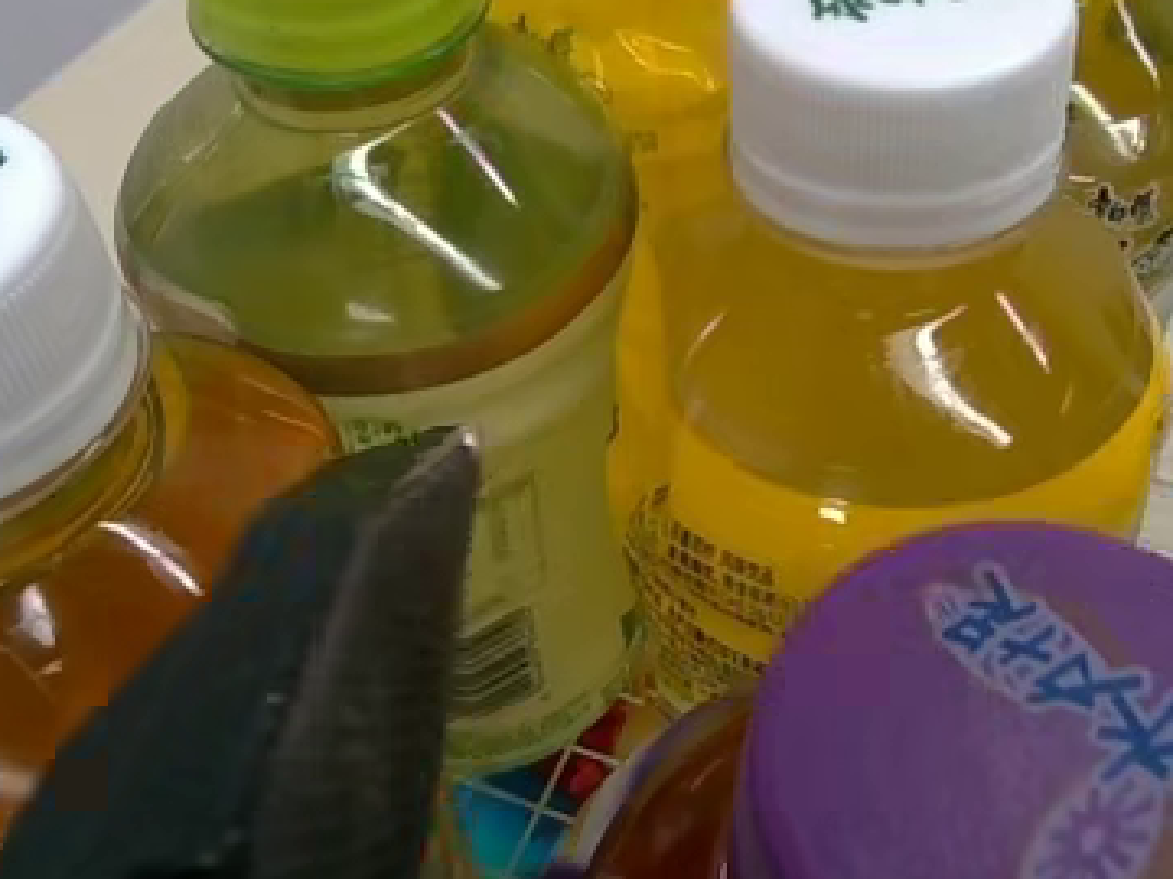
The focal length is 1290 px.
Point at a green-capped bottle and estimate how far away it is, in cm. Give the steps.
Location: (382, 196)
Opposite edges: (254, 350), (623, 149)
Apparent span = √((623 − 254)² + (350 − 149)²) = 420 px
Actual span ≈ 5.1 cm
Distance = focal length × actual span ÷ apparent span = 1290 × 5.1 ÷ 420 = 15.7 cm
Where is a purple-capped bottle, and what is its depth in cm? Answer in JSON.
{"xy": [1018, 854], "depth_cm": 6.0}
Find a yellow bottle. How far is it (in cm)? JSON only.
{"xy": [910, 340], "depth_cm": 12.0}
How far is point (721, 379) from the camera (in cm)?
13.1
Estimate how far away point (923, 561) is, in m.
0.075
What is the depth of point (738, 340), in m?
0.129
